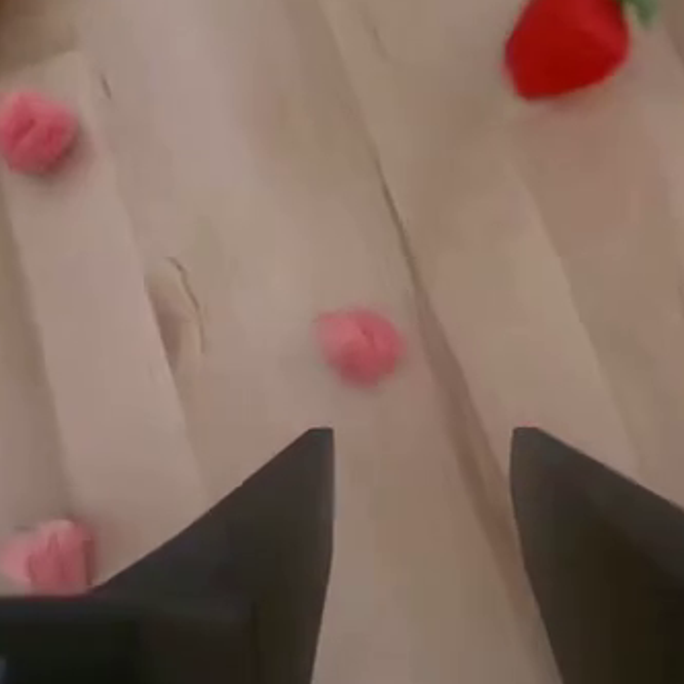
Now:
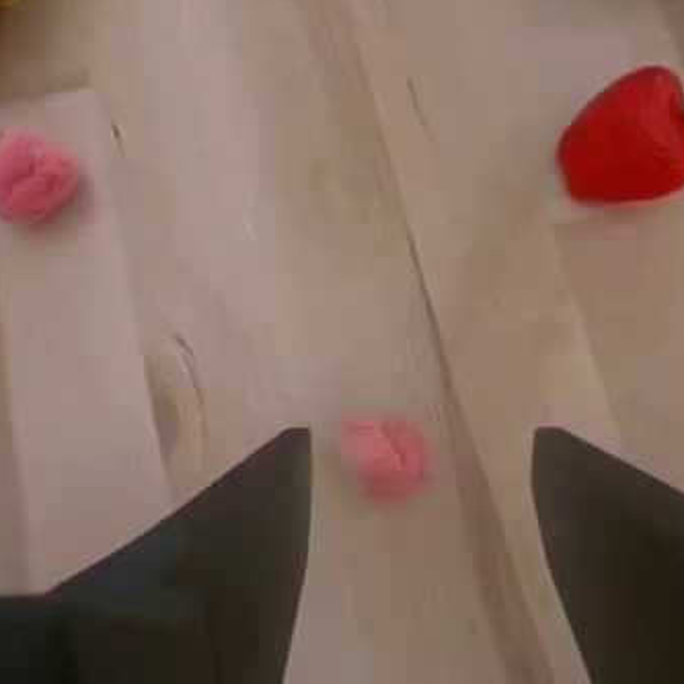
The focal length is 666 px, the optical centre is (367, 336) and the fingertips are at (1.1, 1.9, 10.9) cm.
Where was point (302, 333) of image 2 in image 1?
[281, 245]
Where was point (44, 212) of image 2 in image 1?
[48, 164]
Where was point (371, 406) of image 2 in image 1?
[346, 302]
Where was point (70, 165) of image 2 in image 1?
[67, 120]
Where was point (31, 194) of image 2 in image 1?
[35, 147]
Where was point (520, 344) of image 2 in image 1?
[481, 233]
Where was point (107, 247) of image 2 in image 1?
[106, 188]
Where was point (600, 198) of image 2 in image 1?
[544, 92]
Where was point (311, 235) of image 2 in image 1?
[282, 159]
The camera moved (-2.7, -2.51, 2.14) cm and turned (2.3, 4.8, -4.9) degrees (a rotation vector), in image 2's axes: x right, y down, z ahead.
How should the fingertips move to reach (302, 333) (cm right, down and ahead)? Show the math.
Same point in image 1: (281, 245)
Lens distortion: small
Without the rotation = (281, 245) rotated by (-2.3, -4.8, 4.9) degrees = (231, 262)
Parallax in x = 231 - 302 = -71 px
Pixels from centre = 231 - 367 = -136 px
Depth = (focal length * move right - pixels from centre * move ahead) / parallax = (666 * (-2.7) - (-136) * 2.14) / (-71) = (-1798.2 - (-291.04)) / (-71) = -1507.16 / (-71) = 21.2 cm
Right of the camera = (x - centre x) * depth / focal length = (302 - 367) * 21.2 / 666 = -2.1 cm
Down from the camera = (y - centre y) * depth / focal length = (333 - 336) * 21.2 / 666 = -0.1 cm
From the fingertips = (right, down, depth) - fingertips = (-2.1, -0.1, 21.2) - (1.1, 1.9, 10.9) = (-3.2, -2.0, 10.3) cm
If I closed now, would that point be between the fingertips? no
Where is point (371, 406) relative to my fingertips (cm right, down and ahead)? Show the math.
Same point in image 1: (346, 302)
Lens distortion: small
Without the rotation = (346, 302) rotated by (-2.3, -4.8, 4.9) degrees = (292, 325)
Parallax in y = 325 - 406 = -81 px
Pixels from centre = 325 - 336 = -11 px
Depth = (focal length * move down - pixels from centre * move ahead) / parallax = (666 * (-2.51) - (-11) * 2.14) / (-81) = (-1671.66 - (-23.54)) / (-81) = -1648.12 / (-81) = 20.3 cm
Right of the camera = (x - centre x) * depth / focal length = (371 - 367) * 20.3 / 666 = 0.1 cm
Down from the camera = (y - centre y) * depth / focal length = (406 - 336) * 20.3 / 666 = 2.1 cm
From the fingertips = (right, down, depth) - fingertips = (0.1, 2.1, 20.3) - (1.1, 1.9, 10.9) = (-1.0, 0.2, 9.4) cm
If I closed now, would that point be between the fingertips? no
